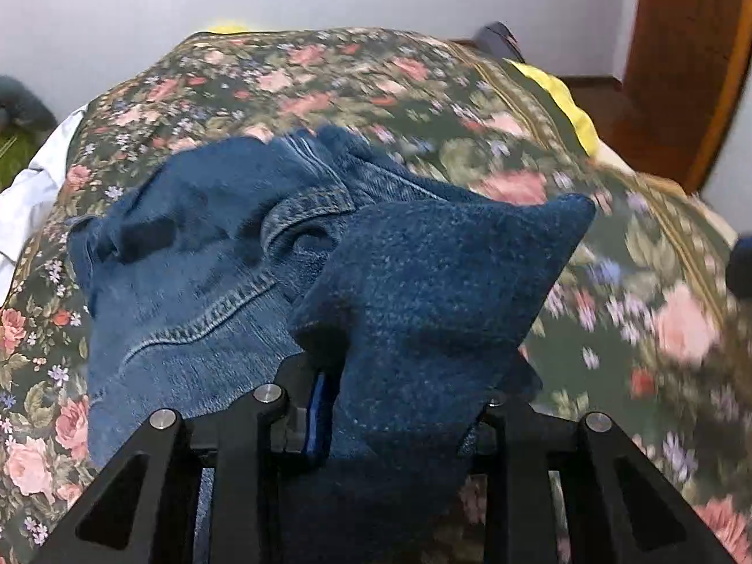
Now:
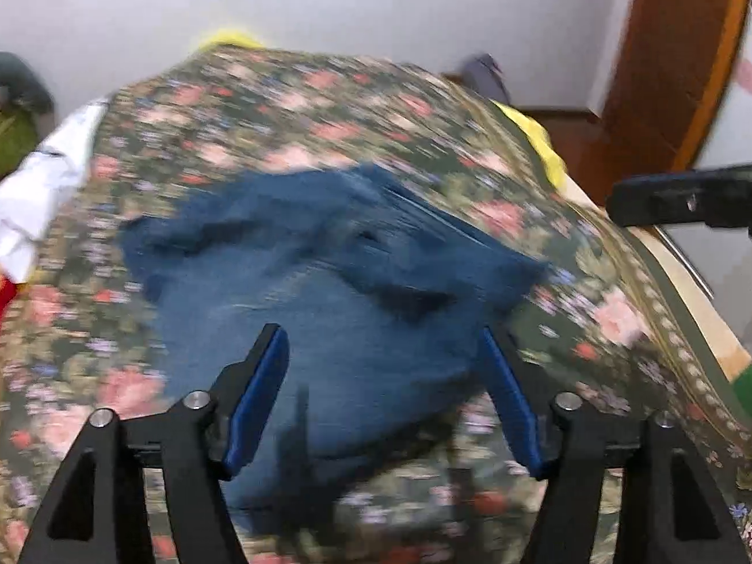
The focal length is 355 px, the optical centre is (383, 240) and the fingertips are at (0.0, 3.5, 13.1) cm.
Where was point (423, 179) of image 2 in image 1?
[412, 148]
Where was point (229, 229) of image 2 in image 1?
[155, 230]
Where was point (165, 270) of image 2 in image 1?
[101, 290]
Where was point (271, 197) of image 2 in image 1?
[189, 184]
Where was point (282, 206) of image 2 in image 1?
[198, 195]
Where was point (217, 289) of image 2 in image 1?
[146, 307]
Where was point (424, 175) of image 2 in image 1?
[413, 144]
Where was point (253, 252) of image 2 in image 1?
[180, 258]
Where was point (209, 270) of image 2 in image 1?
[139, 283]
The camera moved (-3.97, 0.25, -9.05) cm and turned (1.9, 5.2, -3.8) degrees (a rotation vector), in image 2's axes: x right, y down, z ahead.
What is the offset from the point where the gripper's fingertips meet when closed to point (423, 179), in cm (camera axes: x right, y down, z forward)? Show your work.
In image 1: (412, 148)
Lens distortion: small
With the camera's turn undone = (412, 148) rotated by (-1.9, -5.2, 3.8) degrees = (385, 162)
Shift in x = 385 − 423 = -38 px
Pixels from centre = 385 − 383 = 2 px
Depth = (focal length × move right − pixels from centre × move ahead) / shift = (355 × (-3.97) − 2 × (-9.05)) / (-38) = (-1409.35 − (-18.1)) / (-38) = -1391.25 / (-38) = 36.6 cm
Right of the camera = (x − centre x) × depth / focal length = (423 − 383) × 36.6 / 355 = 4.1 cm
Down from the camera = (y − centre y) × depth / focal length = (179 − 240) × 36.6 / 355 = -6.3 cm
Offset = (right, down, depth) − fingertips = (4.1, -6.3, 36.6) − (0.0, 3.5, 13.1) = (4.1, -9.8, 23.5) cm
Would closing now pinch that exact spot? no
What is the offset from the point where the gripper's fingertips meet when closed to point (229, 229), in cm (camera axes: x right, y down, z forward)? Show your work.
In image 1: (155, 230)
Lens distortion: too large to triangulate
Depth ≈ 25.5 cm
Right of the camera ≈ -11.9 cm
Down from the camera ≈ -0.8 cm
Offset = (right, down, depth) − fingertips = (-11.9, -0.8, 25.5) − (0.0, 3.5, 13.1) = (-11.9, -4.3, 12.4) cm
Would closing now pinch that exact spot? no
